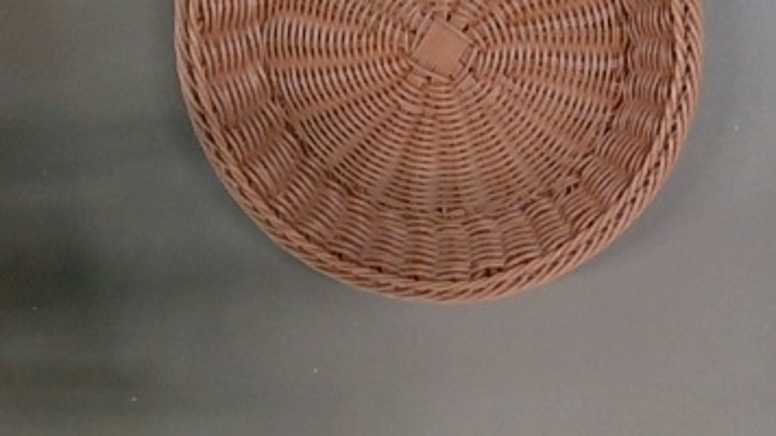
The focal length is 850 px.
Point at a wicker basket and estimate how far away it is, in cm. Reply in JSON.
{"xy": [443, 9], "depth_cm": 49.6}
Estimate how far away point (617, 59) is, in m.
0.51
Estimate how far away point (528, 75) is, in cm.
51.0
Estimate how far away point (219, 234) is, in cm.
55.9
